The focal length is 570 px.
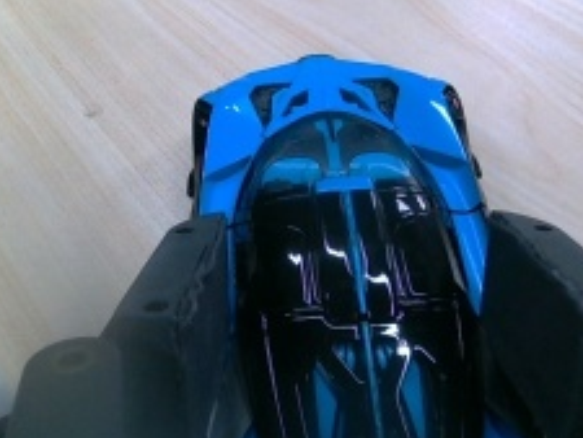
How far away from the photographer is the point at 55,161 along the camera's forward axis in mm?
165

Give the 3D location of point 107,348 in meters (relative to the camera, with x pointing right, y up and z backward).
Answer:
(-0.020, -0.014, -0.061)

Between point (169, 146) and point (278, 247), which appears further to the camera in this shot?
point (169, 146)

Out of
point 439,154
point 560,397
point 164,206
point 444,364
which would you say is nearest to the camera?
point 560,397

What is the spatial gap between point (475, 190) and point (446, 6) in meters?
0.102

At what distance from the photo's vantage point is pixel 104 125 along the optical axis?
17.2 cm

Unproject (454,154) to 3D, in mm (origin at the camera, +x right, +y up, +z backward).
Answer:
(37, 15, -128)

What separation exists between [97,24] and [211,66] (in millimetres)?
48

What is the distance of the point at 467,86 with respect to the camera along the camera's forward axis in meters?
0.174

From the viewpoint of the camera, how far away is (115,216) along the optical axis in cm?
15.3

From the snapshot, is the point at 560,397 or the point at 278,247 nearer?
the point at 560,397

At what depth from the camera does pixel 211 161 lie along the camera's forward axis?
0.426 feet

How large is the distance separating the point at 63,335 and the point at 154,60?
9.7 centimetres

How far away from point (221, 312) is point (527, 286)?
4.5cm

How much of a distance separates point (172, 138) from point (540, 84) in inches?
4.50

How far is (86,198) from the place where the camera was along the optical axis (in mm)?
157

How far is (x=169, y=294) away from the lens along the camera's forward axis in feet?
0.225

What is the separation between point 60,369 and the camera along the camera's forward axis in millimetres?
59

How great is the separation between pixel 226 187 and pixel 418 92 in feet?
0.180

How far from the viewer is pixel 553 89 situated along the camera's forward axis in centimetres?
17.2

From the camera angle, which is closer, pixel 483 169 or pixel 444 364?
pixel 444 364

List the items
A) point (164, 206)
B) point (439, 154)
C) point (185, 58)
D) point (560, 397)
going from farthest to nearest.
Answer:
point (185, 58)
point (164, 206)
point (439, 154)
point (560, 397)

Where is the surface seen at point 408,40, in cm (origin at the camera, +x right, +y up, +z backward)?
(3.9, 6.0, -18.8)
